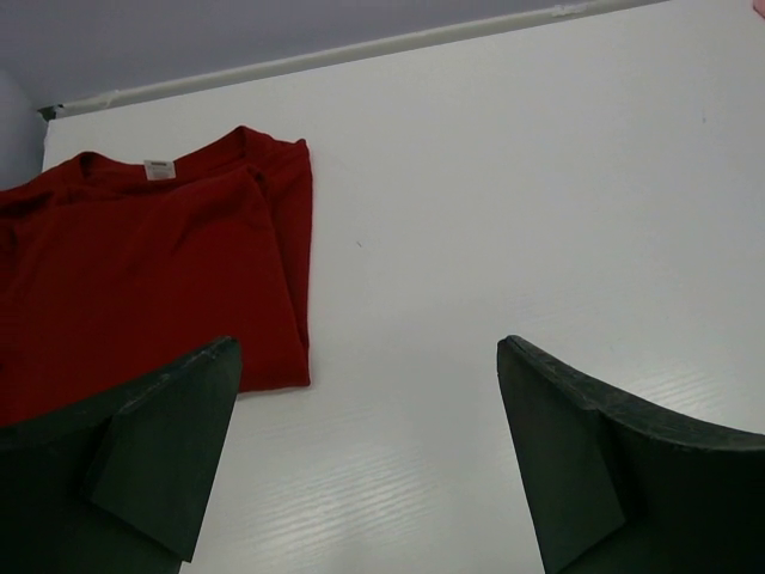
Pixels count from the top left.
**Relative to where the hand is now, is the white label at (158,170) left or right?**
Hmm, left.

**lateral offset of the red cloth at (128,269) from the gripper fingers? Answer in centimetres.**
Should be 19.7 cm left.

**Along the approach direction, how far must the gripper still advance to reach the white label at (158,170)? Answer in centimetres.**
Around 28.2 cm forward.

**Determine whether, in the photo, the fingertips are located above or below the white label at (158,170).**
The fingertips appear below the white label at (158,170) in the photo.

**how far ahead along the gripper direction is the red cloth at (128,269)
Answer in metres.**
Something like 0.165 m.

